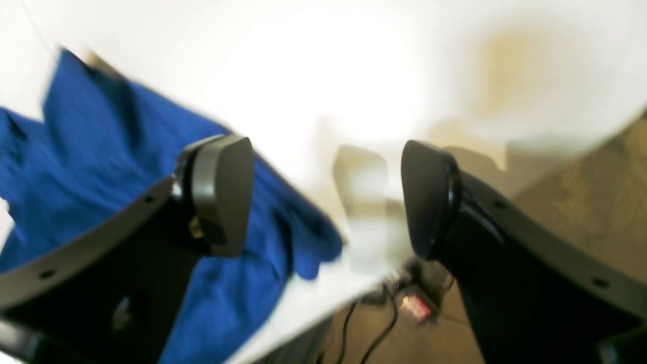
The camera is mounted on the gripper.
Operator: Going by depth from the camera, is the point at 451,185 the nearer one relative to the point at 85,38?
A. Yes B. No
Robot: A
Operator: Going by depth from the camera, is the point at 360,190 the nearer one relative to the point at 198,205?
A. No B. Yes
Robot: A
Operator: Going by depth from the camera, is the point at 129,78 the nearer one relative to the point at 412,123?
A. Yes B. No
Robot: B
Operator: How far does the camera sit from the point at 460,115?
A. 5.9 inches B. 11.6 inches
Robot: A
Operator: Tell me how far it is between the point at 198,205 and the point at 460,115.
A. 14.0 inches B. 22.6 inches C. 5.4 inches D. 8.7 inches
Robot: C
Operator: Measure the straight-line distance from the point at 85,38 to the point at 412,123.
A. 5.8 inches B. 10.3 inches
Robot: B
